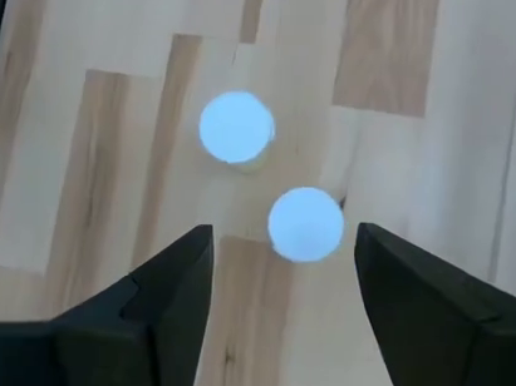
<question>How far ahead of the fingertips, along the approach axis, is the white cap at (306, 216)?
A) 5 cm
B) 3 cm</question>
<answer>B</answer>
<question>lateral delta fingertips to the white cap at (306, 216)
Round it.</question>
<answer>Right: 1 cm.</answer>
